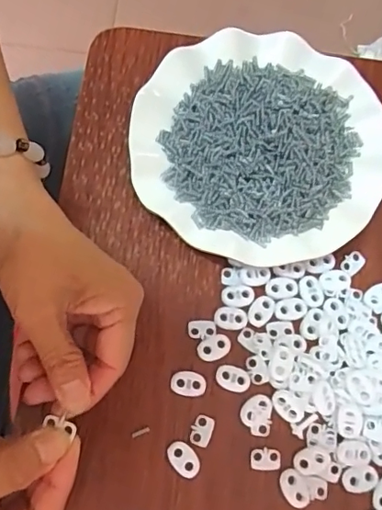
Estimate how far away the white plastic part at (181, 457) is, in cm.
32.6
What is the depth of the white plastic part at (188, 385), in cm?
33.9
